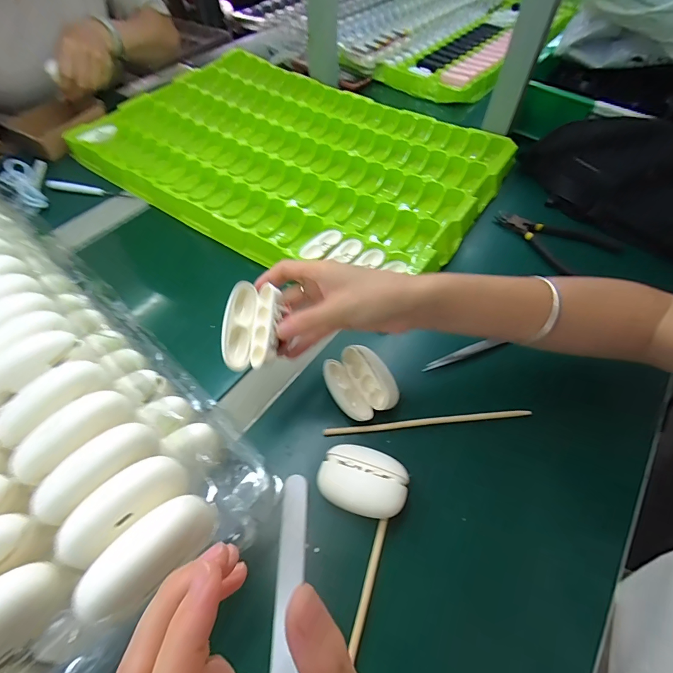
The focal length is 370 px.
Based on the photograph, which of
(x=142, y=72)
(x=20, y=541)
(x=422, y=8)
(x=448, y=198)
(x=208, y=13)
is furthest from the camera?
(x=208, y=13)

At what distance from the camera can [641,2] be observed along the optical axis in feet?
1.632

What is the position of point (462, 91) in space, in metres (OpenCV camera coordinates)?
(0.244, -0.474, 0.713)

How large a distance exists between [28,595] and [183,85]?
0.758 m

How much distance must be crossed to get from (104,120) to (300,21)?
51.8cm

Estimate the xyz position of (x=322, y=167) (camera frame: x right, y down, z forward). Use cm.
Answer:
(-2.2, -26.7, 58.5)

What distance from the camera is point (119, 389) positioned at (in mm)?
278

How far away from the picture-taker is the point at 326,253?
436 mm

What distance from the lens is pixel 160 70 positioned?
773 millimetres

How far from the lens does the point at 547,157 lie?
527 millimetres

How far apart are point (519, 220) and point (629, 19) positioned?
345 millimetres

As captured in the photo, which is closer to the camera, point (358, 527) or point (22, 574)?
point (22, 574)

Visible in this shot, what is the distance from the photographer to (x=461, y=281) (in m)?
0.282

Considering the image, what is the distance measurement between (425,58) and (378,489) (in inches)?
34.21

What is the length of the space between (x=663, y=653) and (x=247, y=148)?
0.676m

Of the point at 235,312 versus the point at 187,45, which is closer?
the point at 235,312

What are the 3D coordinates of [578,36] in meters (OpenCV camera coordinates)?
(0.393, -0.487, 0.598)

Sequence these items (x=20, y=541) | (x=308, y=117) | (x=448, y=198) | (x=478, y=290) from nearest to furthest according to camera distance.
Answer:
(x=20, y=541)
(x=478, y=290)
(x=448, y=198)
(x=308, y=117)

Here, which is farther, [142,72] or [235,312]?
[142,72]

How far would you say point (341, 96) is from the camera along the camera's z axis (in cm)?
66.2

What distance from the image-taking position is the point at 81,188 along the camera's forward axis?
524 mm

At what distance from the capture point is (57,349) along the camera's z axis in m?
0.259

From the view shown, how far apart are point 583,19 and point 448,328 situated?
0.628 m
